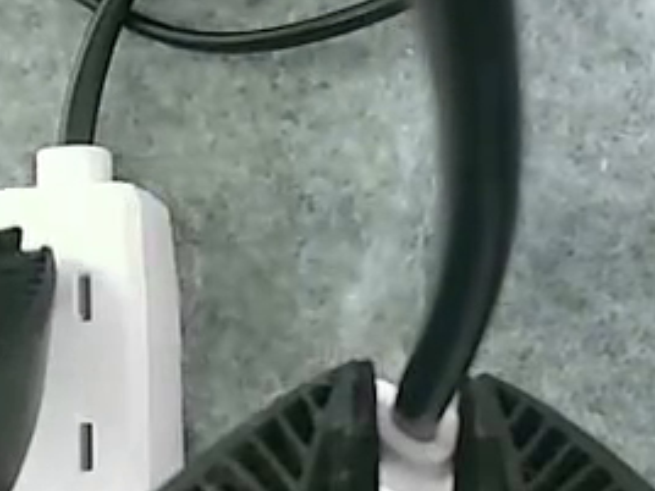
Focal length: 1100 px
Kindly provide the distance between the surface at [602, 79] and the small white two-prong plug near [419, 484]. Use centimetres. approx. 8 centimetres
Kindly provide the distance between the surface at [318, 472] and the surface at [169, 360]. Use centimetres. approx. 7 centimetres
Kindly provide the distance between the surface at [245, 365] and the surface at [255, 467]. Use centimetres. approx. 7 centimetres
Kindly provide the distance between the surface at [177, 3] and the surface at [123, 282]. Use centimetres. approx. 5 centimetres
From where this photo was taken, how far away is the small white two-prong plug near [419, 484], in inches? approx. 5 inches
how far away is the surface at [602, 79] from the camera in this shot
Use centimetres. approx. 18 centimetres
